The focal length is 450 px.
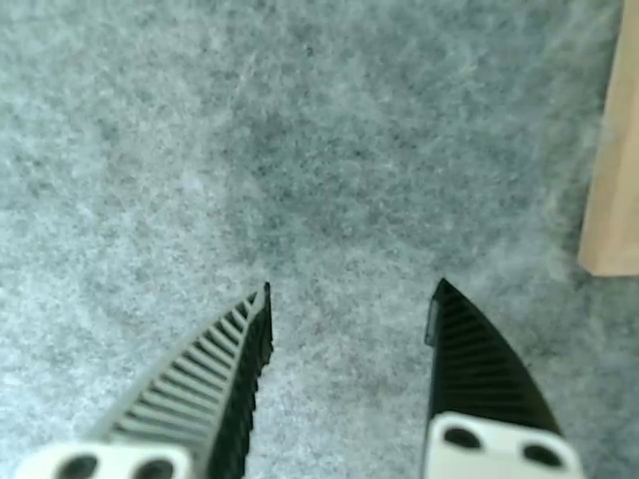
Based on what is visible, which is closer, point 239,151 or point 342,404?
point 239,151

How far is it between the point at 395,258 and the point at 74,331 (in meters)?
0.099

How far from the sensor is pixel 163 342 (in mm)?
138

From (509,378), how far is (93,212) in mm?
109

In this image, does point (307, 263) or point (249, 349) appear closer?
point (249, 349)

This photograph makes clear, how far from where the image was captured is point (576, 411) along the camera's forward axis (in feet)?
0.486

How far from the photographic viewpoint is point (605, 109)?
0.112 m

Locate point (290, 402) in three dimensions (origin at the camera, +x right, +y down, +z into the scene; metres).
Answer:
(-0.009, 0.053, 0.147)

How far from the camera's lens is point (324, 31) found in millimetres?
105

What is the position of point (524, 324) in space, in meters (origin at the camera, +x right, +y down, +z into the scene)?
(0.062, 0.025, 0.135)

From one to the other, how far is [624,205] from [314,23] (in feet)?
0.284

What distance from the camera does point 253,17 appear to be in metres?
0.104

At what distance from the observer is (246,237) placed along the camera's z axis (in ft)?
0.410

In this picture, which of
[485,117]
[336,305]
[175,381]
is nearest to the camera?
[175,381]

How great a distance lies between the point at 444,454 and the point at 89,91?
0.109m

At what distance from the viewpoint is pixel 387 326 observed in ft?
0.444

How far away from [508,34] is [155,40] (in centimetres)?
8.2

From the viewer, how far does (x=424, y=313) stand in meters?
0.134

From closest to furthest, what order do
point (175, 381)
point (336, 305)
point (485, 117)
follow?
point (175, 381), point (485, 117), point (336, 305)

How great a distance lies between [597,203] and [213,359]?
10.1 centimetres

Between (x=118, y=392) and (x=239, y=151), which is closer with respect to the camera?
(x=239, y=151)

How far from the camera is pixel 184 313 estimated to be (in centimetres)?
13.4

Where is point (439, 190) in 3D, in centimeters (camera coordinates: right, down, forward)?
(3.3, -1.4, 12.0)
